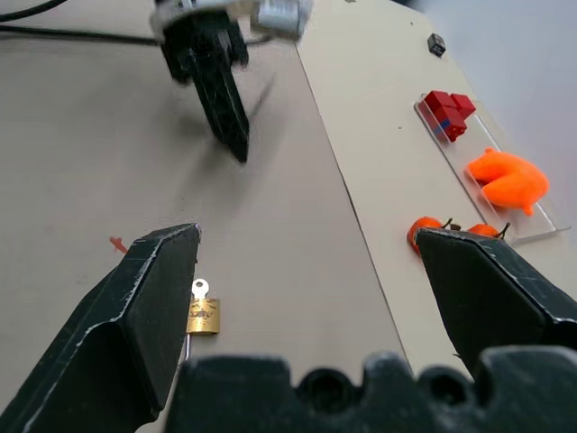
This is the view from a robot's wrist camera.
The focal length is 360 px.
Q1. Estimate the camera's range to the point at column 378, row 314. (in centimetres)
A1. Roughly 31.3cm

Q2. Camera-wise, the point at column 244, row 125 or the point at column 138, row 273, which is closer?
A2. The point at column 138, row 273

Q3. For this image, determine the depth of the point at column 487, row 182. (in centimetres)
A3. Roughly 49.2cm

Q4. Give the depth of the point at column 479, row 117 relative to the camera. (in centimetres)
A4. Roughly 62.3cm

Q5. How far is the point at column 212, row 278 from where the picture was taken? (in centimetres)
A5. Roughly 25.9cm

